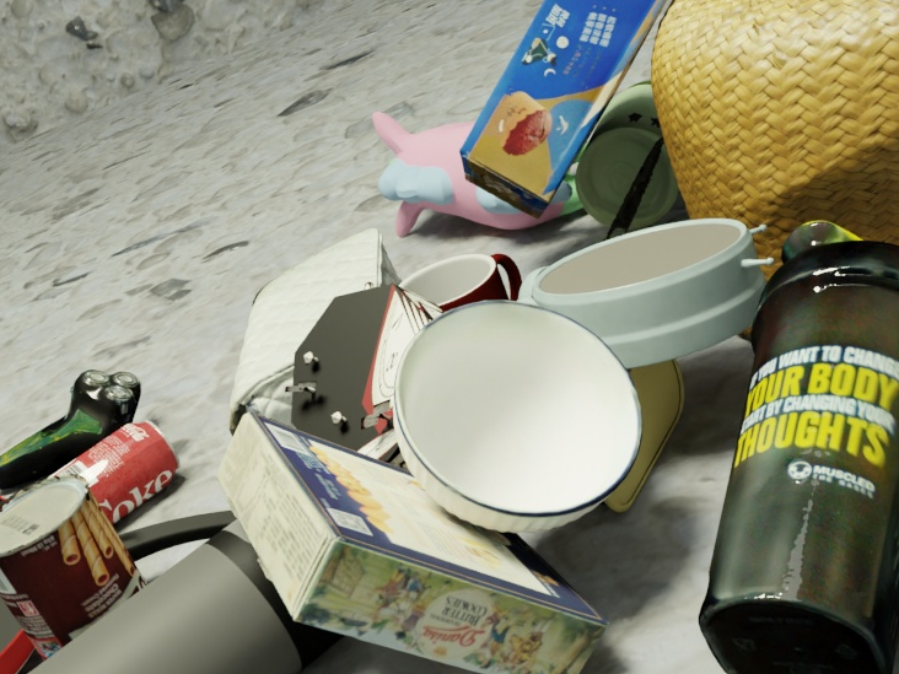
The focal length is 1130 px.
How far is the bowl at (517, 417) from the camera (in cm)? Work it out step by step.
Opposite edges: (394, 417), (641, 417)
True size across the line of sight: about 12.0 cm
Size in the image = 641 - 394 = 247 px
Distance from the camera = focal length * true size / size in the image = 1130 * 12.0 / 247 = 54.9 cm
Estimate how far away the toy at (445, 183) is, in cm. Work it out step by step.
Opposite edges: (377, 187), (570, 179)
True size across the line of sight: about 17.1 cm
Size in the image = sqrt((570 - 377)^2 + (187 - 179)^2) = 193 px
Distance from the camera = focal length * true size / size in the image = 1130 * 17.1 / 193 = 100.1 cm
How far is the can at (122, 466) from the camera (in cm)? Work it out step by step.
Opposite edges: (51, 476), (177, 462)
True size across the line of sight: about 9.0 cm
Size in the image = sqrt((177 - 51)^2 + (476 - 462)^2) = 127 px
Distance from the camera = focal length * true size / size in the image = 1130 * 9.0 / 127 = 80.1 cm
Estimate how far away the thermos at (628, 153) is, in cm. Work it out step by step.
Opposite edges: (636, 83), (636, 230)
True size across the line of sight: about 11.8 cm
Size in the image = 230 - 83 = 147 px
Distance from the camera = focal length * true size / size in the image = 1130 * 11.8 / 147 = 90.7 cm
